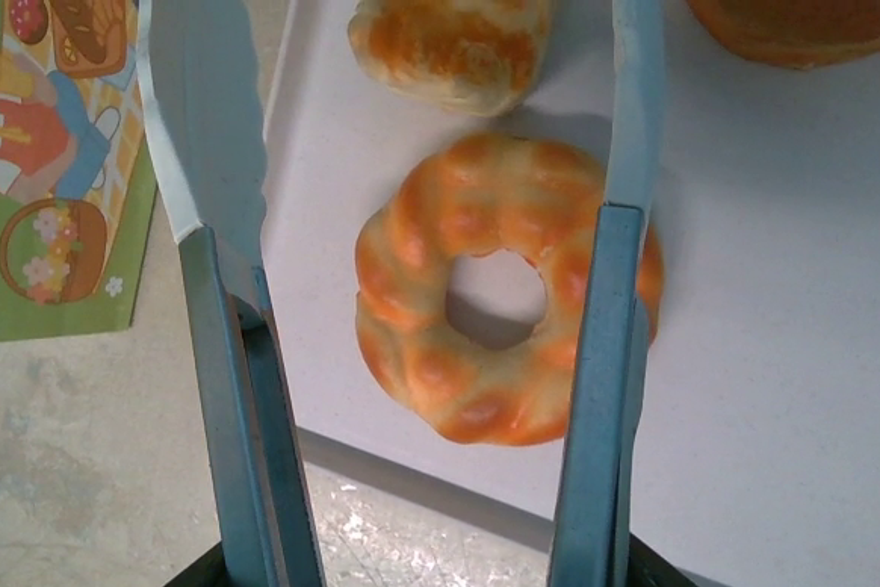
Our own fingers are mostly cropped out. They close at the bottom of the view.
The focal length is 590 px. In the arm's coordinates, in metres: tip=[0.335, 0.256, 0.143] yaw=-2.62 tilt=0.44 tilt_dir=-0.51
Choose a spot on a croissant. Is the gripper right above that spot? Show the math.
Croissant: pixel (449, 46)
Spot straight below the gripper: (504, 422)
Offset right in the image ≈ -0.013 m
Offset up in the image ≈ 0.115 m
Image right, in the arm's axes = (cos(yaw), sin(yaw)) = (cos(-2.62), sin(-2.62)) = (-0.867, -0.498)
Image up, in the arm's axes = (-sin(yaw), cos(yaw)) = (0.498, -0.867)
Move = offset right × image right + offset up × image up = -0.013 × (-0.867, -0.498) + 0.115 × (0.498, -0.867) = (0.069, -0.093) m
New position = tip + move = (0.335, 0.256) + (0.069, -0.093) = (0.404, 0.163) m
Distance to move = √(0.069² + (-0.093)²) = 0.116 m
Lined up (within 0.02 m)? 0.116 ≥ 0.02, so no
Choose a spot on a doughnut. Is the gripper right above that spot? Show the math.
Doughnut: pixel (457, 386)
Spot straight below the gripper: (504, 422)
Offset right in the image ≈ -0.016 m
Offset up in the image ≈ 0.012 m
Image right, in the arm's axes = (cos(yaw), sin(yaw)) = (cos(-2.62), sin(-2.62)) = (-0.867, -0.498)
Image up, in the arm's axes = (-sin(yaw), cos(yaw)) = (0.498, -0.867)
Move = offset right × image right + offset up × image up = -0.016 × (-0.867, -0.498) + 0.012 × (0.498, -0.867) = (0.020, -0.002) m
New position = tip + move = (0.335, 0.256) + (0.020, -0.002) = (0.355, 0.254) m
Distance to move = √(0.020² + (-0.002)²) = 0.02010 m
Lined up (within 0.02 m)? 0.02010 ≥ 0.02, so no
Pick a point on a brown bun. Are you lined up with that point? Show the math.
Brown bun: pixel (797, 23)
Spot straight below the gripper: (504, 422)
Offset right in the image ≈ 0.081 m
Offset up in the image ≈ 0.116 m
Image right, in the arm's axes = (cos(yaw), sin(yaw)) = (cos(-2.62), sin(-2.62)) = (-0.867, -0.498)
Image up, in the arm's axes = (-sin(yaw), cos(yaw)) = (0.498, -0.867)
Move = offset right × image right + offset up × image up = 0.081 × (-0.867, -0.498) + 0.116 × (0.498, -0.867) = (-0.012, -0.141) m
New position = tip + move = (0.335, 0.256) + (-0.012, -0.141) = (0.323, 0.115) m
Distance to move = √((-0.012)² + (-0.141)²) = 0.142 m
Lined up (within 0.02 m)? 0.142 ≥ 0.02, so no
